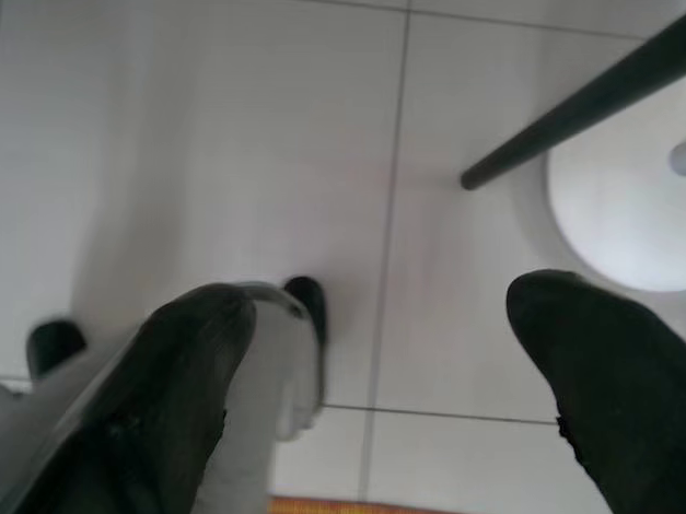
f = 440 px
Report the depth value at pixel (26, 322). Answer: 577 millimeters
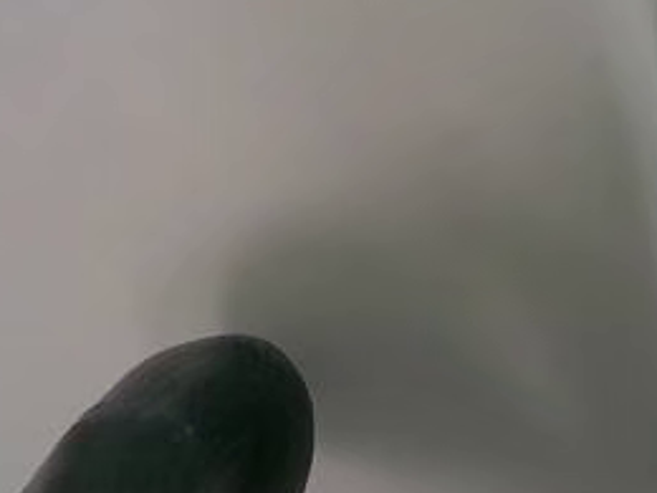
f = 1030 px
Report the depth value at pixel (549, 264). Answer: 91 millimeters
